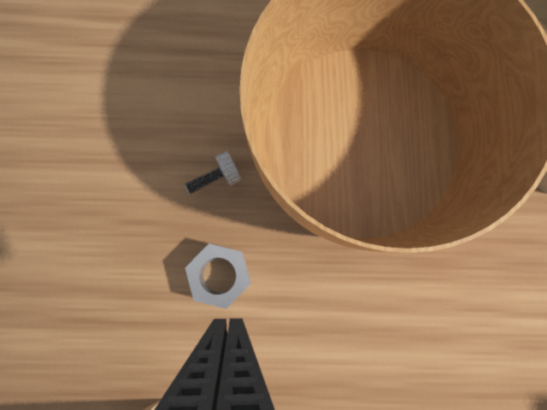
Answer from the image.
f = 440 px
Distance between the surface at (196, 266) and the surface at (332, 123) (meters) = 0.115m
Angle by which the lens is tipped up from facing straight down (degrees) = 7°
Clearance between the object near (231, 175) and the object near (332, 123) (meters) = 0.014m
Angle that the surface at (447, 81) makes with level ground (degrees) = 77°
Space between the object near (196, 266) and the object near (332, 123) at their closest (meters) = 0.034m
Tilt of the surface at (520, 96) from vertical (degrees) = 2°
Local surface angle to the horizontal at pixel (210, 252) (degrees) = 0°
